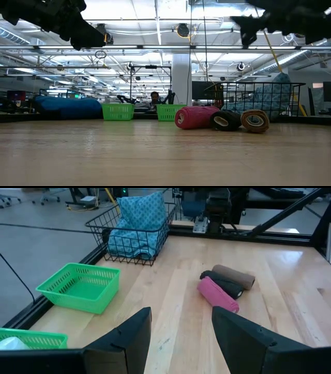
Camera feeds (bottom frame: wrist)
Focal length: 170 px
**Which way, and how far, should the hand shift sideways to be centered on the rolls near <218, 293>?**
Right by 10.0 centimetres.

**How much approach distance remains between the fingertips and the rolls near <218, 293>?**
Approximately 23.4 centimetres.

